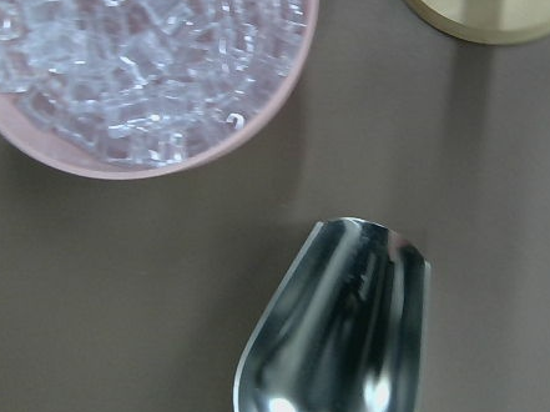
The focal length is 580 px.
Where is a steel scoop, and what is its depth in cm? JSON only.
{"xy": [332, 353], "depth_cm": 30.7}
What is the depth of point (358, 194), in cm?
37.4
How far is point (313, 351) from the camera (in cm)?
30.8
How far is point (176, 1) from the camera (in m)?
0.354
